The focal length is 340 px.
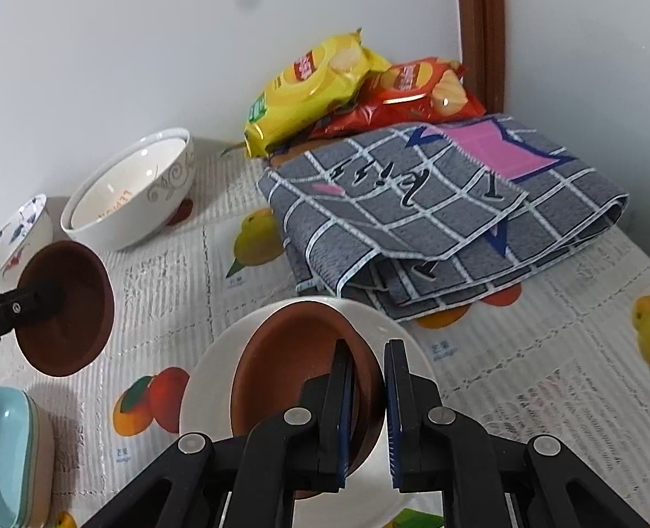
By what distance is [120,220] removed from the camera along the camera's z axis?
0.299m

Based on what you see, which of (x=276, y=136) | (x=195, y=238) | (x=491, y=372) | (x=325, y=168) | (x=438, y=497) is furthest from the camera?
(x=276, y=136)

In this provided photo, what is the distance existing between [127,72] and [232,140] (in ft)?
0.641

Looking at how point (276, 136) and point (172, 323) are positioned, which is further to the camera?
point (276, 136)

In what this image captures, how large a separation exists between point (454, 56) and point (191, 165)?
44.3 cm

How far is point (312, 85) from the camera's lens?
0.334 m

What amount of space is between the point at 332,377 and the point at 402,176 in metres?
0.215

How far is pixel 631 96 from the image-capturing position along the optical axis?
9.05 inches

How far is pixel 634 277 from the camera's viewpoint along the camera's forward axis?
187 mm

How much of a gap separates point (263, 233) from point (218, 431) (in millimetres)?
191

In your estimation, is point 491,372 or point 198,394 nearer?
point 198,394

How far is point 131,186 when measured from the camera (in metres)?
0.421

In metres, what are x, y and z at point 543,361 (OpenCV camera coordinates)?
(0.133, 0.062, 0.175)

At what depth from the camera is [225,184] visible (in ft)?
1.299

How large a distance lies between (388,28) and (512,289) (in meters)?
0.423

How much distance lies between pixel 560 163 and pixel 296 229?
0.746 ft

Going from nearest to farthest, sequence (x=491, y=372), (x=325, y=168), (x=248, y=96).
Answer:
(x=491, y=372) < (x=325, y=168) < (x=248, y=96)

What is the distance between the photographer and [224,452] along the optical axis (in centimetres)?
7.1

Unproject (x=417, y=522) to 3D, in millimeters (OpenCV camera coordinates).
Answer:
(43, 136, 137)

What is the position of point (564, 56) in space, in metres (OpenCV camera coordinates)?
(0.300, -0.274, 0.301)

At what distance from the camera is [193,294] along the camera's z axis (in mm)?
284

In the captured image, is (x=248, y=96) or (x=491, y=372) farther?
(x=248, y=96)

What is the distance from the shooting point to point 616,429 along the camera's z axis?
129 millimetres
